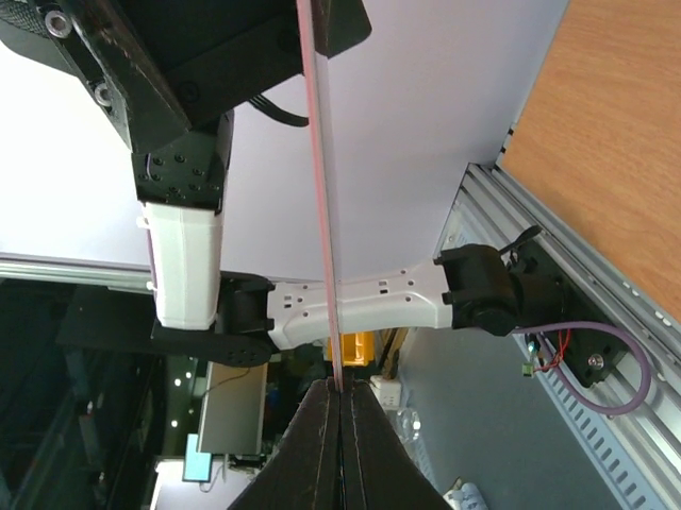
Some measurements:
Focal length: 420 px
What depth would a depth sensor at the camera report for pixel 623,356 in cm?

39.9 cm

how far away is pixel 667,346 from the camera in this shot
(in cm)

36.2 cm

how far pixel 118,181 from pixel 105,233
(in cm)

10.8 cm

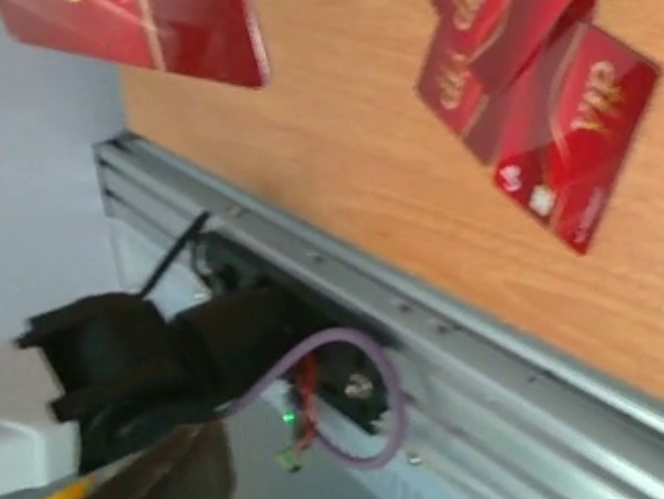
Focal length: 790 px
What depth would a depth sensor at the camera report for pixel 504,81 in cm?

30.2 cm

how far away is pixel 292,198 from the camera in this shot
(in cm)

48.1 cm

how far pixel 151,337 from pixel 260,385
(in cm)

7.3 cm

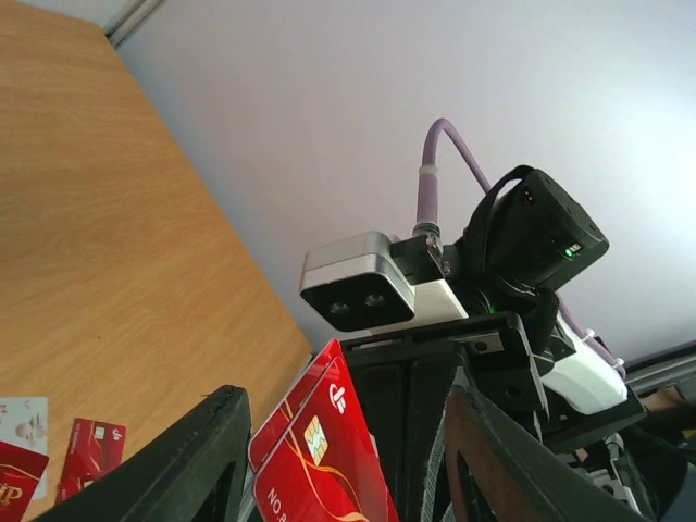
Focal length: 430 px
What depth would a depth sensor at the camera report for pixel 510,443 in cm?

6.7 cm

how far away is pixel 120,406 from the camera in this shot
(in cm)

44.7 cm

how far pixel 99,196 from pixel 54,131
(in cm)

9.9 cm

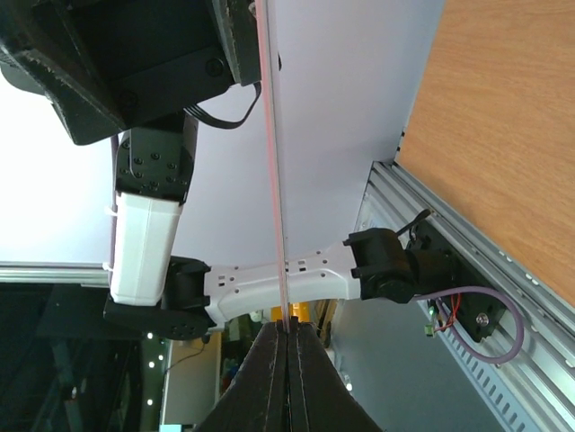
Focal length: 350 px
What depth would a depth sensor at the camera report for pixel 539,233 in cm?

36.5 cm

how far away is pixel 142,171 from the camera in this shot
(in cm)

27.0 cm

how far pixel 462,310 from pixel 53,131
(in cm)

68.8 cm

